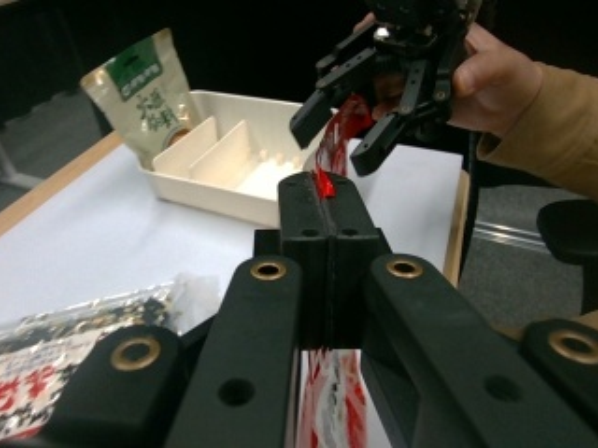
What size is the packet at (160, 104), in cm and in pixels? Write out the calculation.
True size ≈ 12.4 cm
Edges: (121, 52), (183, 134)
Size in pixels = √((183 - 121)² + (134 - 52)²) = 103 px
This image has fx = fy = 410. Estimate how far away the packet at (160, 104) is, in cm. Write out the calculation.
Depth = focal length · true size / size in pixels = 410 · 12.4 / 103 = 49.4 cm
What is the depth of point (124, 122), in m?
0.47
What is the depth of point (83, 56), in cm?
139.5
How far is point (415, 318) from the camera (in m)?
0.07
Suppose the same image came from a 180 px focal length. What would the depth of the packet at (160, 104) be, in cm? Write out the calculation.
Depth = focal length · true size / size in pixels = 180 · 12.4 / 103 = 21.7 cm
